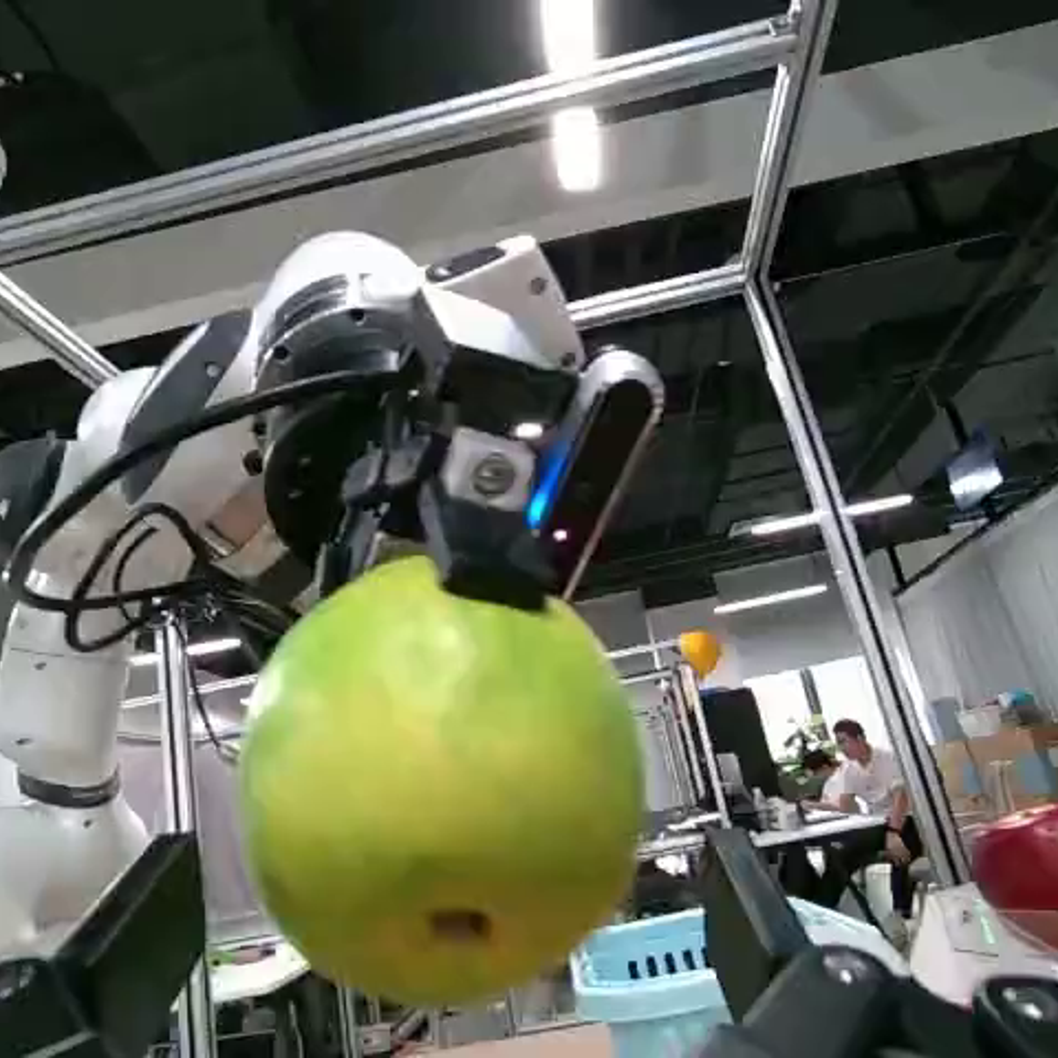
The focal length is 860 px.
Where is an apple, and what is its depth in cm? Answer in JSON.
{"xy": [1041, 865], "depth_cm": 46.0}
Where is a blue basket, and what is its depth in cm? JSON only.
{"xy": [633, 997], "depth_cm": 58.0}
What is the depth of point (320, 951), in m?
0.157
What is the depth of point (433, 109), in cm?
106.6
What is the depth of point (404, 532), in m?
0.233
